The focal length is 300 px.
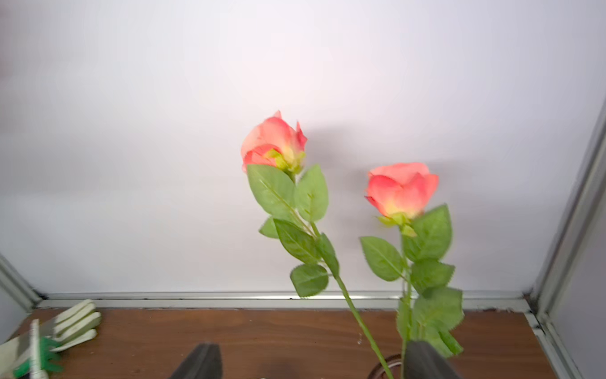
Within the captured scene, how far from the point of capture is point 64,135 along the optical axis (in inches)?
19.80

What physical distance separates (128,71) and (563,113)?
23.06 inches

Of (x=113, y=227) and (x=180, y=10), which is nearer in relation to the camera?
(x=180, y=10)

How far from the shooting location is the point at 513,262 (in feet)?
1.70

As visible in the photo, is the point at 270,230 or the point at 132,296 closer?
the point at 270,230

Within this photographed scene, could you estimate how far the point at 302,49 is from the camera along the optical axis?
385mm

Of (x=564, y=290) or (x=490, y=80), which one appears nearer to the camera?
(x=490, y=80)

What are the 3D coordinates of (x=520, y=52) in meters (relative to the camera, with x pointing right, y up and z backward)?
(0.256, 0.151, -0.358)

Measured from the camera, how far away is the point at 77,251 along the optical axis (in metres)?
0.67

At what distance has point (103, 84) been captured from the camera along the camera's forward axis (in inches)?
17.46

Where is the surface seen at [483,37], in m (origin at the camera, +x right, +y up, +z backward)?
(0.210, 0.165, -0.355)

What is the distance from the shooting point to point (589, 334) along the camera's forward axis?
46.7cm

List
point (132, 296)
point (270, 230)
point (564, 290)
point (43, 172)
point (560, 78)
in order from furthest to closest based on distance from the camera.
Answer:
point (132, 296) → point (43, 172) → point (564, 290) → point (560, 78) → point (270, 230)

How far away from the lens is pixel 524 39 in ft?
1.15

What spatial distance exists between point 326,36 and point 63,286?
33.30 inches

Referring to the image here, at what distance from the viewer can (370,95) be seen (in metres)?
0.41

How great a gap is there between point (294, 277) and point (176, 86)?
31.2 centimetres

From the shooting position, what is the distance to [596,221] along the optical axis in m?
0.43

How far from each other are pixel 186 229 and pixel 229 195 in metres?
0.13

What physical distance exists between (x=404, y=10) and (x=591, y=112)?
266 millimetres

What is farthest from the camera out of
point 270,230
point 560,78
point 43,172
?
point 43,172

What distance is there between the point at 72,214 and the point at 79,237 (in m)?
0.06

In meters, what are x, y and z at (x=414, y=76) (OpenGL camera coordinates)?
(0.141, 0.135, -0.387)
